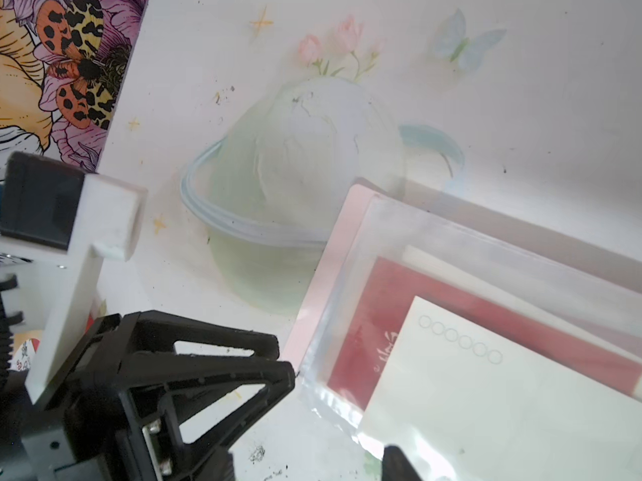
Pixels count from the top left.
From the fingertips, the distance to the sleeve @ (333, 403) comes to 15.9cm.
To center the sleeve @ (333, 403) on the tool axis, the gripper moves 1.9cm to the right and 10.4cm down.
